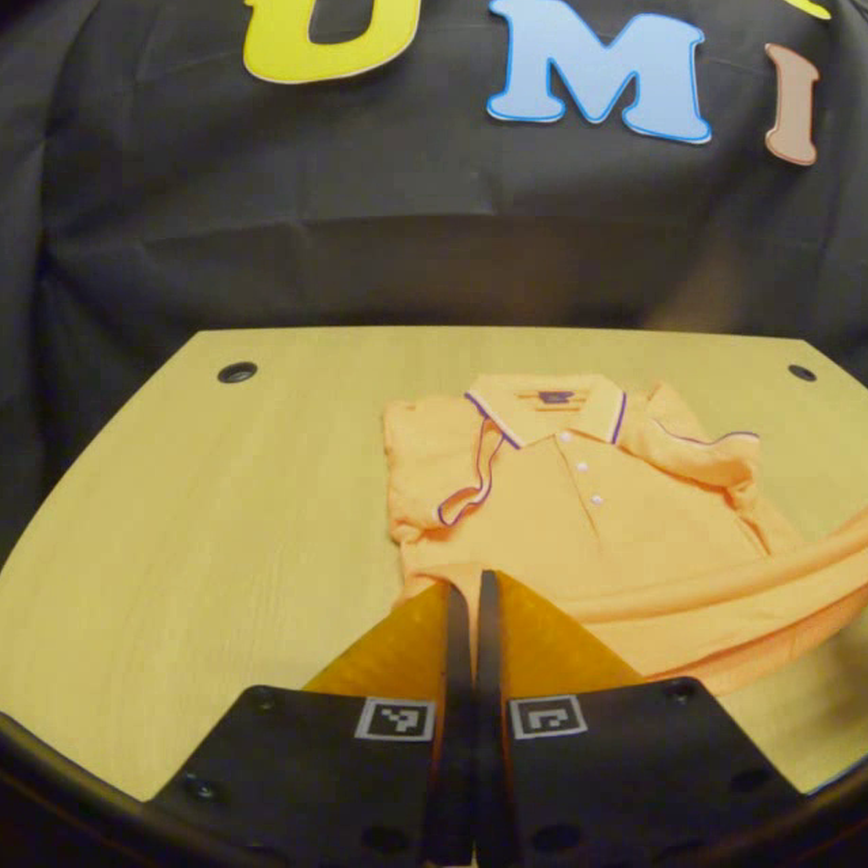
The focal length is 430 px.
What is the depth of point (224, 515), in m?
0.305
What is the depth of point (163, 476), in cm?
33.9
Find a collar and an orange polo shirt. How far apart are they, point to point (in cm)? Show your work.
Collar: at (527, 404), depth ≈ 45.7 cm
Orange polo shirt: at (563, 485), depth ≈ 35.4 cm
Offset in the image plane ≈ 7.7 cm
Depth offset = 45.7 - 35.4 = 10.3 cm
Straight-line distance = √(offset in the image plane² + depth offset²) = √(7.7² + 10.3²) = 12.9 cm
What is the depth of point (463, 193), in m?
0.582
